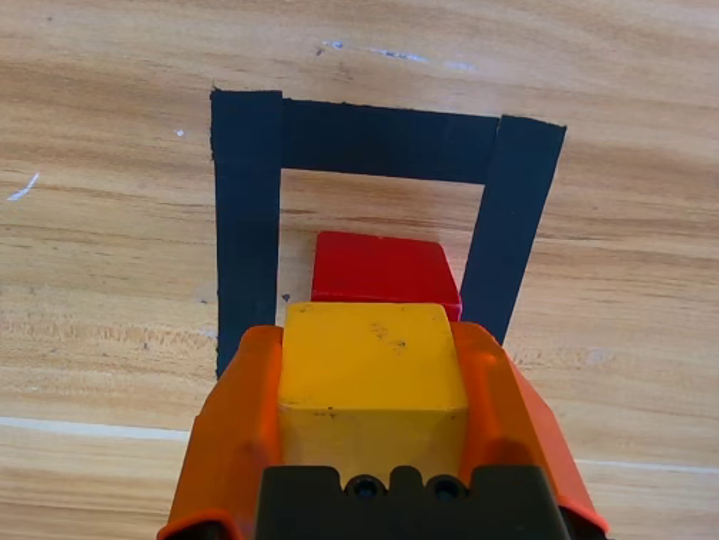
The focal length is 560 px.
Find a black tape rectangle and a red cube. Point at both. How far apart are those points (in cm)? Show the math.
Black tape rectangle: pixel (384, 142), depth ~ 16.4 cm
Red cube: pixel (381, 269), depth ~ 16.0 cm
Difference in the image plane ~ 3.8 cm
Depth difference = 16.4 - 16.0 = 0.4 cm
Straight-line distance = sqrt(difference in the image plane**2 + depth difference**2) = sqrt(3.8**2 + 0.4**2) = 3.8 cm
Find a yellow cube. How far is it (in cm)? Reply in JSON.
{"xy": [373, 376], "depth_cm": 12.6}
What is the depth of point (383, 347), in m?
0.13
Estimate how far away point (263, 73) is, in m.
0.15
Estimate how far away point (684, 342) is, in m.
0.20
